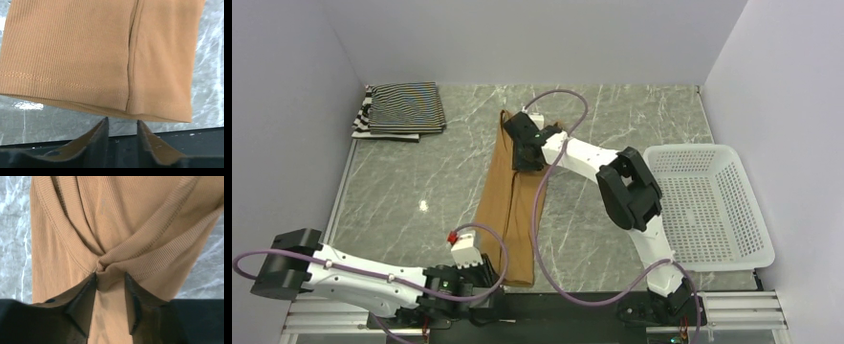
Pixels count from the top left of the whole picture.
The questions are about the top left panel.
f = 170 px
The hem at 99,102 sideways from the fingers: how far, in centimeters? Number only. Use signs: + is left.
+2.3

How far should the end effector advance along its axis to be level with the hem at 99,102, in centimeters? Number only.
2.1

